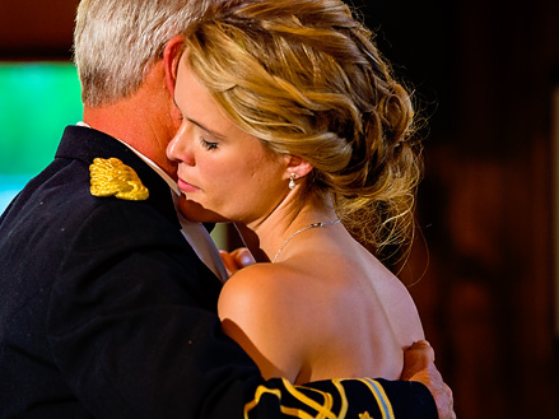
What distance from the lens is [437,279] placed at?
33.0ft

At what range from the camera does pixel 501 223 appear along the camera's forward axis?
1016 cm

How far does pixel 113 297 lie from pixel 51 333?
12 centimetres

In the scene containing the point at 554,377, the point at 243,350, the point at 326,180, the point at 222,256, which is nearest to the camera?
the point at 243,350

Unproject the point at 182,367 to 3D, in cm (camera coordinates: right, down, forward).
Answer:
(-10, 16, 233)

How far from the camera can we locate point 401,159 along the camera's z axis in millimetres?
3125

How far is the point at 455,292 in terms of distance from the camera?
1013 centimetres

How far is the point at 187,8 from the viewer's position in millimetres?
3013

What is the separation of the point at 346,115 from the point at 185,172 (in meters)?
0.24

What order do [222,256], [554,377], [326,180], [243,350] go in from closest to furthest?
[243,350], [326,180], [222,256], [554,377]

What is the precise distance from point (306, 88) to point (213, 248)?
0.60 metres

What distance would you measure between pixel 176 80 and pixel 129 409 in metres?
0.65

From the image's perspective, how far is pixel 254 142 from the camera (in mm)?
2828

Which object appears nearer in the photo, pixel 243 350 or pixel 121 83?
pixel 243 350

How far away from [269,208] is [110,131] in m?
0.28

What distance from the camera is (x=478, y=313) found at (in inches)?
401

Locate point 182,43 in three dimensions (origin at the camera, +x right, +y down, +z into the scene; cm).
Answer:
(-13, -21, 292)

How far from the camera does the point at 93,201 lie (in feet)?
8.77

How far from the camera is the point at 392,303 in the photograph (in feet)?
9.96

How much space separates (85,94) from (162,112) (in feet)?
0.53

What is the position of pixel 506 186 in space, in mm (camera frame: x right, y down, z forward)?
(1013, -103, 10102)

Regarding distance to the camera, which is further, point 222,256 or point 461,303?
point 461,303

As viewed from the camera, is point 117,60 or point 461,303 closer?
point 117,60
